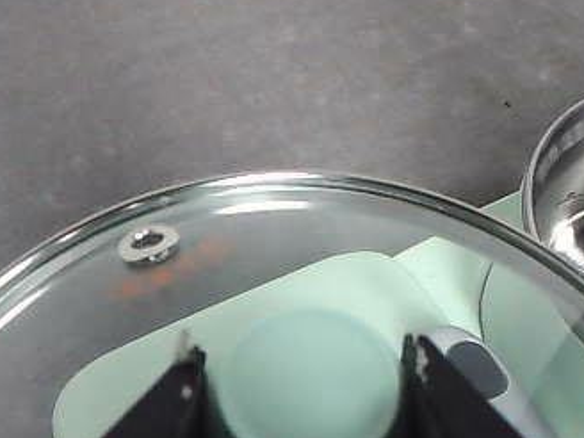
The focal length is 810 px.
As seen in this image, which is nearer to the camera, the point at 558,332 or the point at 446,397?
the point at 446,397

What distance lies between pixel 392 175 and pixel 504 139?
0.08 metres

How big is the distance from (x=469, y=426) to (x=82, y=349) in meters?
0.10

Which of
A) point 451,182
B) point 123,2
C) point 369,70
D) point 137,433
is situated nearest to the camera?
point 137,433

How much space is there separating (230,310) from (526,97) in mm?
401

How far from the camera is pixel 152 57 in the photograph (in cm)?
53.5

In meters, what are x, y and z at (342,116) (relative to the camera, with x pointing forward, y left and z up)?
(0.509, -0.032, 0.065)

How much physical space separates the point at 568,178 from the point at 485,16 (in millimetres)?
245

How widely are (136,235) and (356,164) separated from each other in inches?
12.73

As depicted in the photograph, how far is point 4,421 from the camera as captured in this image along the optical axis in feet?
0.53

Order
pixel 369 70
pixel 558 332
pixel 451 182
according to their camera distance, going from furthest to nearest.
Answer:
1. pixel 369 70
2. pixel 451 182
3. pixel 558 332

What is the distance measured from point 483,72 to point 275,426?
46.7 cm

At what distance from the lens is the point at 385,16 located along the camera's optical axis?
559 mm

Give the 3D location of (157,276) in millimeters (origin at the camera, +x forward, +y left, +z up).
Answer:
(174, 29, -12)

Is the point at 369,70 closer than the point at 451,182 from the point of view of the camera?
No

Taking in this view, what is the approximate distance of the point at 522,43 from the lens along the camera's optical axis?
549mm

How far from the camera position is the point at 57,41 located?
0.54 meters

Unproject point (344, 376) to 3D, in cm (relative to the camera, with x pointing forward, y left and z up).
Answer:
(10.7, -0.7, -2.1)

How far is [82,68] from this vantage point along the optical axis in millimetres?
530

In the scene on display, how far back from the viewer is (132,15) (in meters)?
0.56

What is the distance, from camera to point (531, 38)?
1.808ft

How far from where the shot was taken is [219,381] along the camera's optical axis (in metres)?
0.11

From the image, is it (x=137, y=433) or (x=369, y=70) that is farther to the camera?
(x=369, y=70)
